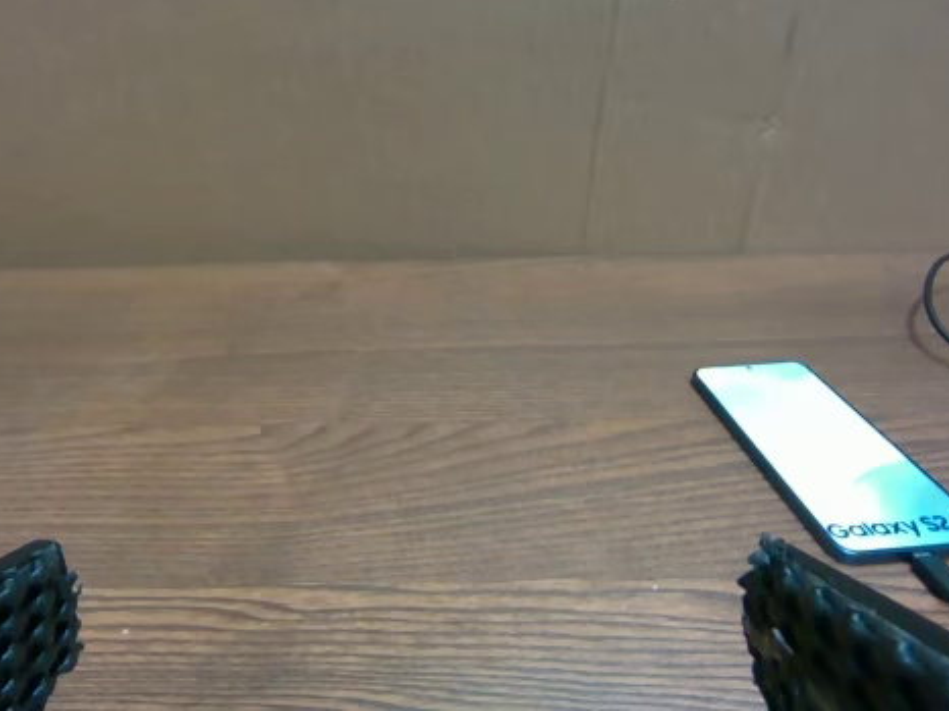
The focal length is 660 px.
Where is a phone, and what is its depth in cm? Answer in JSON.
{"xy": [872, 506], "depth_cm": 32.0}
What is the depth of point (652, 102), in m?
0.545
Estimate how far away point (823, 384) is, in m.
0.405
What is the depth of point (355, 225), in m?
0.610
